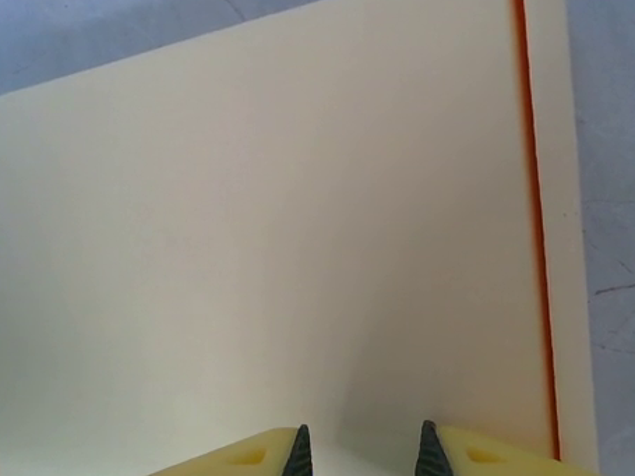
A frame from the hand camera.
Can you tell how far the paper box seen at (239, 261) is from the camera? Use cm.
~10.4 centimetres
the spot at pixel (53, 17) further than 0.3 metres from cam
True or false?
false
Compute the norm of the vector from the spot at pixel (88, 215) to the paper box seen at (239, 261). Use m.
~0.041 metres
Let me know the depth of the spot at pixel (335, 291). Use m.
~0.095 metres
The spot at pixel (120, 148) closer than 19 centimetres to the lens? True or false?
true
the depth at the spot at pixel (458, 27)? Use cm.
~8.2 centimetres
